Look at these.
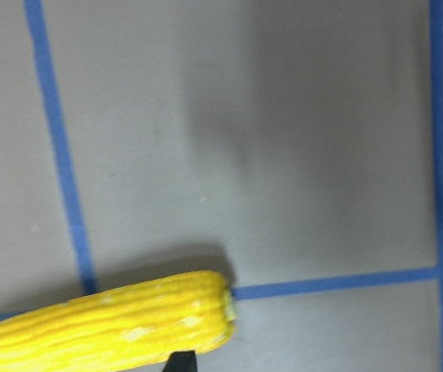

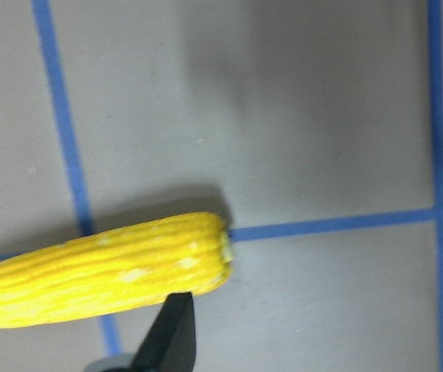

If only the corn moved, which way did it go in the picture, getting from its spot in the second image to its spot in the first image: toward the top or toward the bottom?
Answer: Toward the bottom
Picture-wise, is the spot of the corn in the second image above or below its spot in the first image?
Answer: Above
